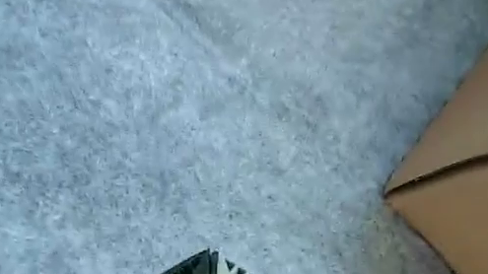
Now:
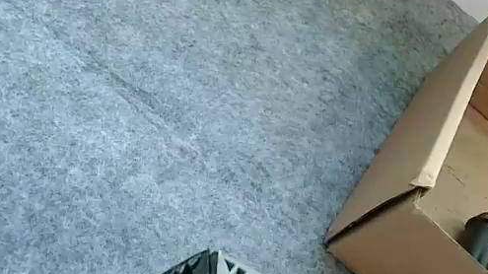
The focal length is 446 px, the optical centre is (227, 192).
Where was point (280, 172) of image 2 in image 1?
[341, 108]
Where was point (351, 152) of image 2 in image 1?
[429, 83]
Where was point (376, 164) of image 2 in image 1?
[457, 103]
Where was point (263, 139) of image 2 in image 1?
[325, 66]
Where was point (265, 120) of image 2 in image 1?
[330, 42]
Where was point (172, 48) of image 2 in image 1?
out of view
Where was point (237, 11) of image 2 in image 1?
out of view
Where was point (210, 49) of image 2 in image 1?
out of view
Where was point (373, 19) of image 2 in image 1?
out of view
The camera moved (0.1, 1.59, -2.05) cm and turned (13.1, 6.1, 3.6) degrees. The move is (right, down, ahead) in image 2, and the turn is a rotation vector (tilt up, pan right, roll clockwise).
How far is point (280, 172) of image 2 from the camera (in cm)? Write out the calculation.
Match in image 1: (341, 108)
Lens distortion: small
With the camera's turn undone = (341, 108) rotated by (-13.1, -6.1, -3.6) degrees = (288, 206)
Disparity in y = 206 - 172 = 34 px
Pixels from centre = 206 - 192 = 14 px
Depth = (focal length * move down - pixels from centre * move ahead) / disparity = (446 * 1.59 - 14 * (-2.05)) / 34 = (709.14 - (-28.7)) / 34 = 737.84 / 34 = 21.7 cm
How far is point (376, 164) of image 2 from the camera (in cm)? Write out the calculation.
Match in image 1: (457, 103)
Lens distortion: small
With the camera's turn undone = (457, 103) rotated by (-13.1, -6.1, -3.6) degrees = (393, 196)
Disparity in y = 196 - 164 = 32 px
Pixels from centre = 196 - 192 = 4 px
Depth = (focal length * move down - pixels from centre * move ahead) / disparity = (446 * 1.59 - 4 * (-2.05)) / 32 = (709.14 - (-8.2)) / 32 = 717.34 / 32 = 22.4 cm
